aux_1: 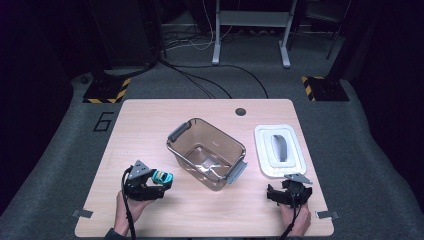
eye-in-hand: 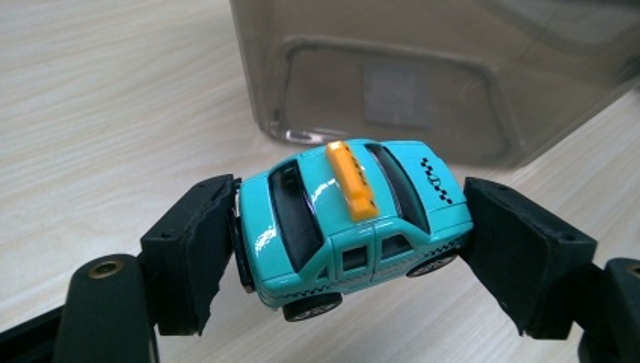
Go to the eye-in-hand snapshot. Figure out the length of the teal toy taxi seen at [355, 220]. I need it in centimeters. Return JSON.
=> {"value_cm": 6.2}
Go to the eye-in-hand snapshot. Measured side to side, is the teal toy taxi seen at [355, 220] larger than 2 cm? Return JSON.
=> {"value": true}
